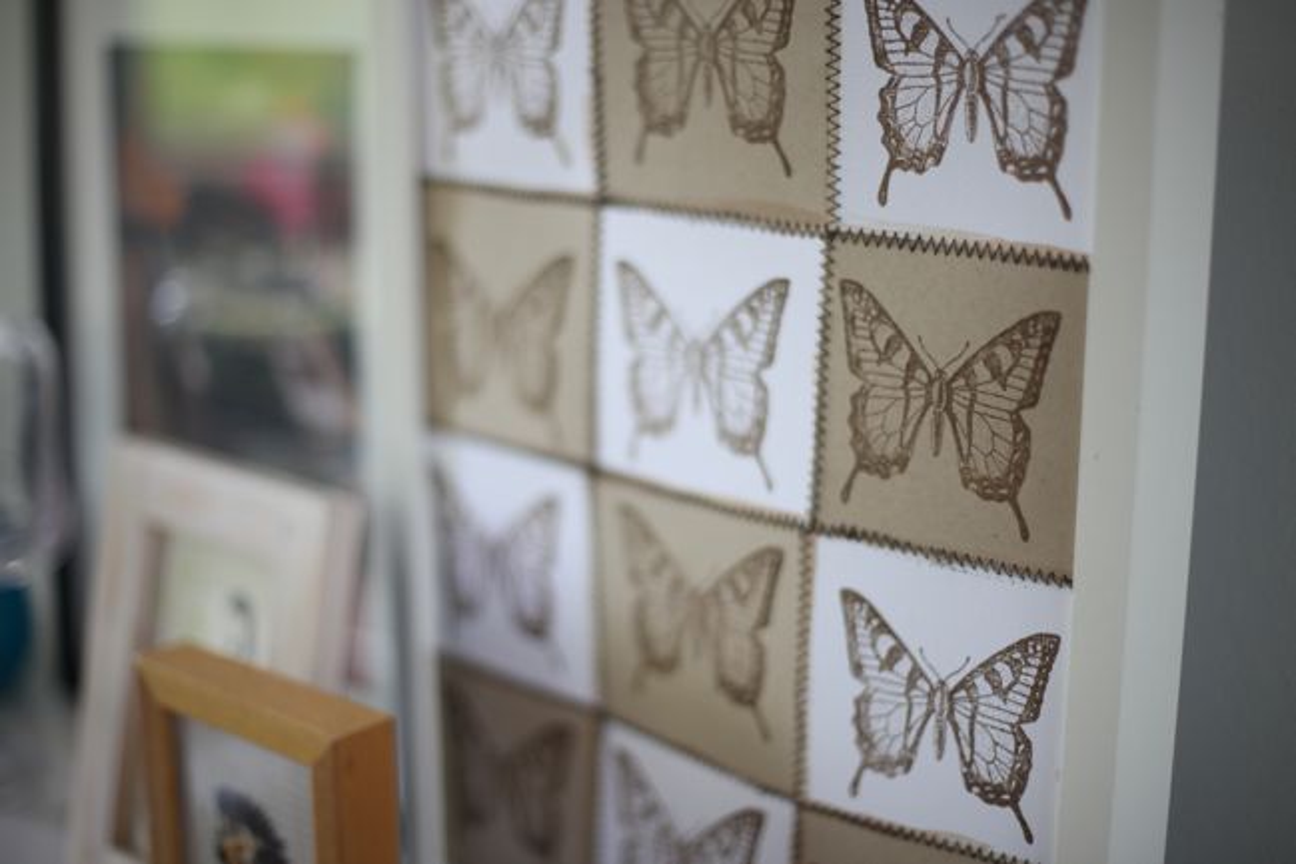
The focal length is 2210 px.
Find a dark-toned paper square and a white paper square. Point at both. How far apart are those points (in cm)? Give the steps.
Dark-toned paper square: at (955, 404), depth ≈ 71.0 cm
White paper square: at (697, 310), depth ≈ 77.4 cm
Difference across the image ≈ 8.8 cm
Depth difference = 77.4 − 71.0 = 6.4 cm
Straight-line distance = √(difference across the image² + depth difference²) = √(8.8² + 6.4²) = 10.9 cm
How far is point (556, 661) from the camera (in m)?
0.86
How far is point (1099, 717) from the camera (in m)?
0.70
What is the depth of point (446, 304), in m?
0.87
